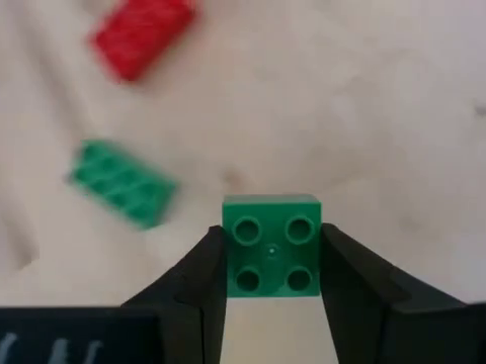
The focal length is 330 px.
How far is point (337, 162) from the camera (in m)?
0.17
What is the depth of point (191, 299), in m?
0.06
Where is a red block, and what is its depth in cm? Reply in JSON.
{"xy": [147, 21], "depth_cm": 18.5}
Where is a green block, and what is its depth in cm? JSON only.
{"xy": [117, 178], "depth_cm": 19.8}
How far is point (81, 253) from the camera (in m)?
0.24
